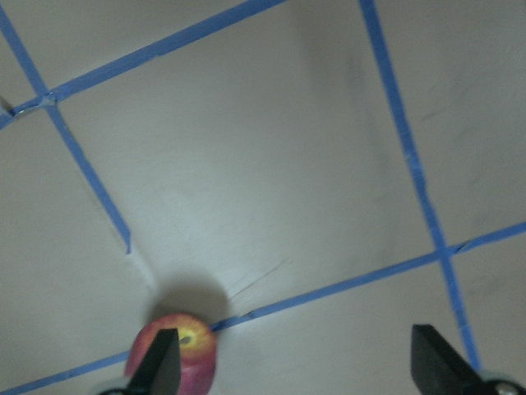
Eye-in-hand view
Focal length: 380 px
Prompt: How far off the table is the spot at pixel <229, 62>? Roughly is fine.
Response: Its height is 0 centimetres.

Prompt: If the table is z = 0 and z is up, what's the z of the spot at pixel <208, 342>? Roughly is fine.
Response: Its height is 3 centimetres.

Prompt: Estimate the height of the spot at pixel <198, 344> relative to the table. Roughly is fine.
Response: Its height is 4 centimetres.

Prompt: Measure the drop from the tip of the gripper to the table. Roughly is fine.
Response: I'd estimate 16 centimetres.

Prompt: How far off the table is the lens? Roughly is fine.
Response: The camera is at 29 centimetres.

